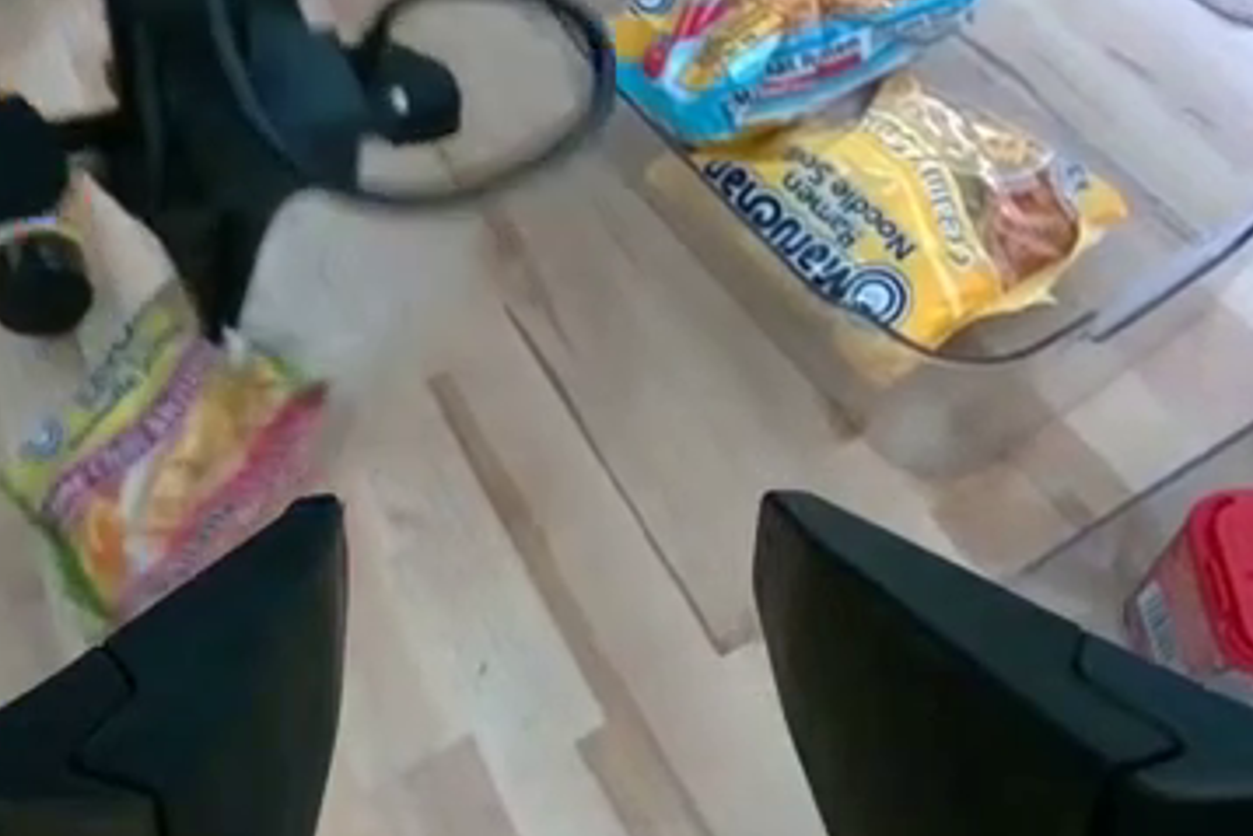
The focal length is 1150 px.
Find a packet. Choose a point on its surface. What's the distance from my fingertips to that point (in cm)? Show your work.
Where the fingertips would meet: pixel (581, 557), depth: about 10.9 cm
Packet: pixel (169, 470), depth: about 43.2 cm
Ahead = object depth - fingertip depth = 43.2 - 10.9 = 32.3 cm
Right of the fingertips: about -12.4 cm
Down from the fingertips: about 2.2 cm
Straight-line distance = sqrt(ahead^2 + right^2 + down^2) = sqrt(32.3^2 + (-12.4)^2 + 2.2^2) = 34.7 cm
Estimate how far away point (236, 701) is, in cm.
6.9
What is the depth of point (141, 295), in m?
0.527
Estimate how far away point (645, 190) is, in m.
0.488
